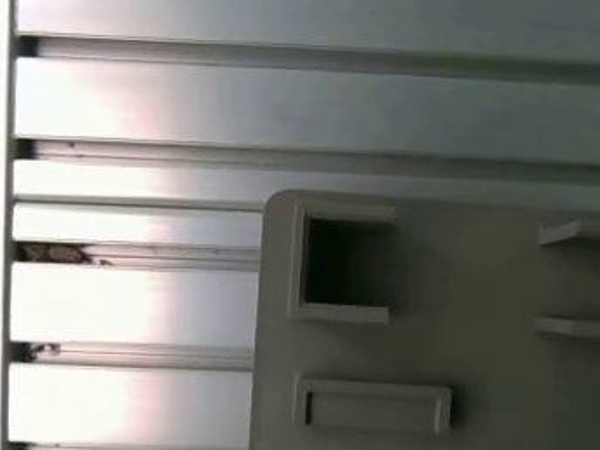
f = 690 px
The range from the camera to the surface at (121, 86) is 0.281 metres.
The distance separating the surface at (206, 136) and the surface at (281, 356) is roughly 0.090 metres.
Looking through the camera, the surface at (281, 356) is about 0.262 metres away.
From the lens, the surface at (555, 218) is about 0.262 metres away.
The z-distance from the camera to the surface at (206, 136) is 0.277 metres.
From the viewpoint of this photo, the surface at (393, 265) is 0.263 metres away.
